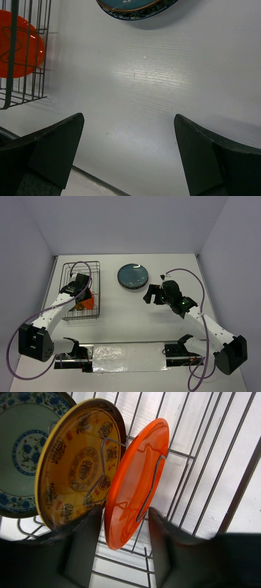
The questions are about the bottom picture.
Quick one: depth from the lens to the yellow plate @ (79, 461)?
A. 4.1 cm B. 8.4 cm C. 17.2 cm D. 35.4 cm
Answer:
C. 17.2 cm
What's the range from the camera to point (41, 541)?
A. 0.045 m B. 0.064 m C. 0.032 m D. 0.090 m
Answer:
B. 0.064 m
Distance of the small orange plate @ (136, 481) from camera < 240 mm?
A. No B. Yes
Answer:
B. Yes
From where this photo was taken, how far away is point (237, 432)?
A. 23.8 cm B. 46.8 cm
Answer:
A. 23.8 cm
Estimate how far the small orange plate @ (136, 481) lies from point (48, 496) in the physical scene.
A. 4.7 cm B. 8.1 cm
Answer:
B. 8.1 cm
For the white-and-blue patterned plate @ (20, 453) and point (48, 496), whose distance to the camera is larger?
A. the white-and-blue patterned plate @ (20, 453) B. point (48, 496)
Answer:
A. the white-and-blue patterned plate @ (20, 453)
